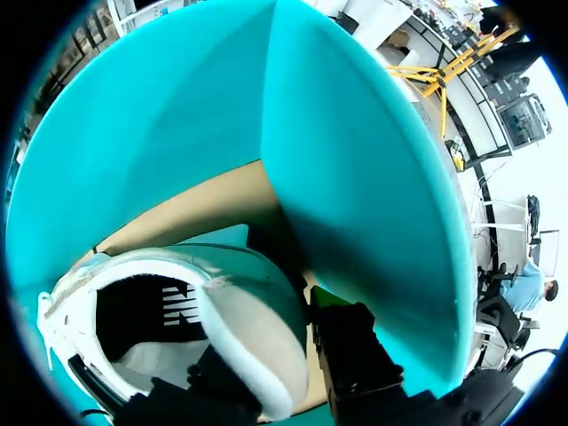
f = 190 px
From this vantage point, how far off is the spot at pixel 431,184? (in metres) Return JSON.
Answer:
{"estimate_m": 0.031}
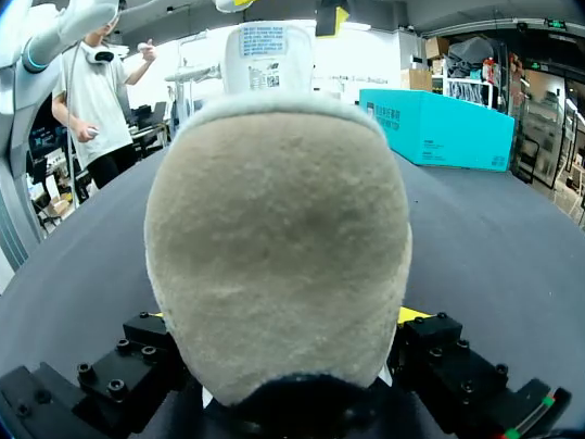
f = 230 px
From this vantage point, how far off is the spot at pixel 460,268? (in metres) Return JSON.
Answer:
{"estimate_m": 0.147}
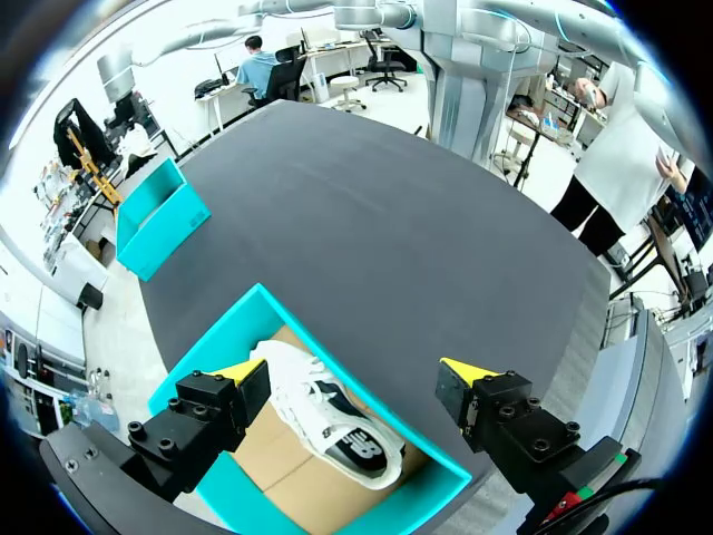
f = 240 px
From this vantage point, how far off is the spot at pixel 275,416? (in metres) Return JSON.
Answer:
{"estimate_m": 0.334}
